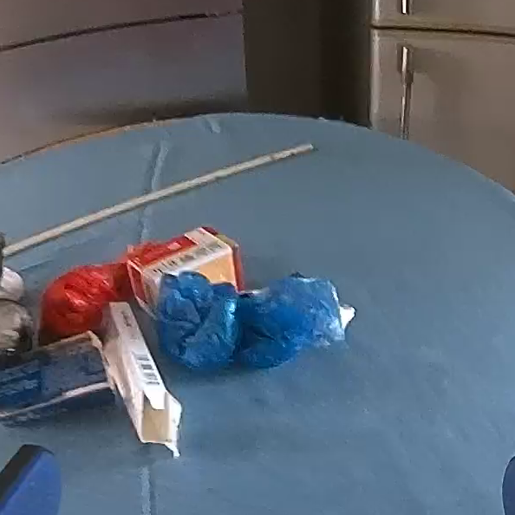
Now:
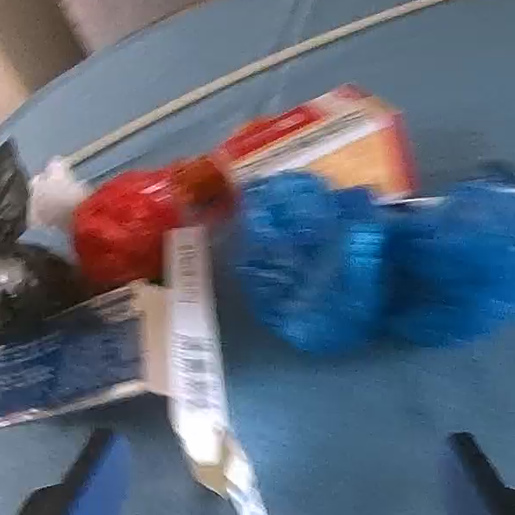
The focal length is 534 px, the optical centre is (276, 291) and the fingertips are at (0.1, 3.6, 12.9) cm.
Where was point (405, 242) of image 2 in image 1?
[249, 309]
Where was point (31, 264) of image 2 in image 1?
[28, 314]
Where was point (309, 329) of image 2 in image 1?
[199, 354]
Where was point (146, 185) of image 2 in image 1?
[96, 274]
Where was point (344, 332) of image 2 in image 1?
[219, 356]
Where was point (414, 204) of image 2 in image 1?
[250, 293]
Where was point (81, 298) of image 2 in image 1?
[44, 344]
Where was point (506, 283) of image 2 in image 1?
[304, 330]
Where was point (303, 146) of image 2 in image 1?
[187, 259]
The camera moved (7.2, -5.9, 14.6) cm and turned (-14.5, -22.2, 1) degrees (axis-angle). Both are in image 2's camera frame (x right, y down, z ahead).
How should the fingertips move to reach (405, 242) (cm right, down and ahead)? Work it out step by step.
Match in image 1: (249, 309)
Lens distortion: small
With the camera's turn undone = (249, 309) rotated by (14.5, 22.2, -1) degrees = (465, 166)
Disparity in y = 166 - 242 = -76 px
Pixels from centre = 166 - 291 = -125 px
Depth = (focal length * move down - pixels from centre * move ahead) / disparity = (534 * (-5.9) - (-125) * 14.6) / (-76) = (-3150.6 - (-1825)) / (-76) = -1325.6 / (-76) = 17.4 cm
Right of the camera = (x - centre x) * depth / focal length = (405 - 276) * 17.4 / 534 = 4.2 cm
Down from the camera = (y - centre y) * depth / focal length = (242 - 291) * 17.4 / 534 = -1.6 cm
From the fingertips = (right, down, depth) - fingertips = (4.2, -1.6, 17.4) - (0.1, 3.6, 12.9) = (4.1, -5.2, 4.5) cm
If I closed now, would that point be between the fingertips? no
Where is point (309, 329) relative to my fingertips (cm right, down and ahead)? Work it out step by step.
Match in image 1: (199, 354)
Lens distortion: small
With the camera's turn undone = (199, 354) rotated by (14.5, 22.2, -1) degrees = (410, 216)
Disparity in y = 216 - 329 = -113 px
Pixels from centre = 216 - 291 = -75 px
Depth = (focal length * move down - pixels from centre * move ahead) / disparity = (534 * (-5.9) - (-75) * 14.6) / (-113) = (-3150.6 - (-1095)) / (-113) = -2055.6 / (-113) = 18.2 cm
Right of the camera = (x - centre x) * depth / focal length = (309 - 276) * 18.2 / 534 = 1.1 cm
Down from the camera = (y - centre y) * depth / focal length = (329 - 291) * 18.2 / 534 = 1.3 cm
From the fingertips = (right, down, depth) - fingertips = (1.1, 1.3, 18.2) - (0.1, 3.6, 12.9) = (1.0, -2.3, 5.3) cm
If I closed now, would that point be between the fingertips? no
